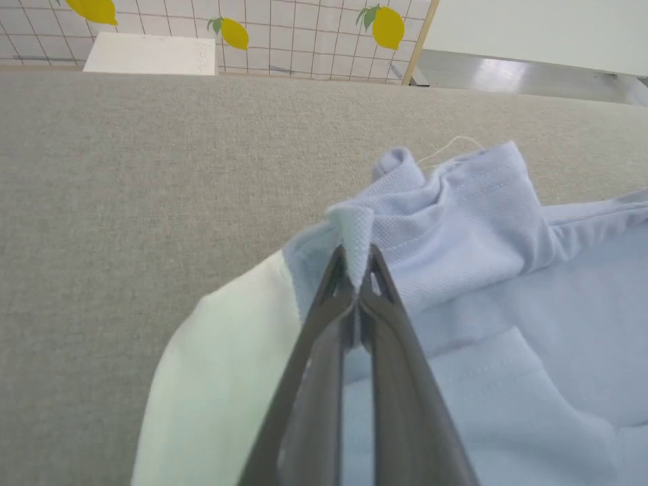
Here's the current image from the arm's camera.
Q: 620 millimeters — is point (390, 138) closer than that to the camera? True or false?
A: True.
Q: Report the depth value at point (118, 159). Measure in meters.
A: Approximately 0.208 meters.
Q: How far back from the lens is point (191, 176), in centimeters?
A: Approximately 20.8 centimeters.
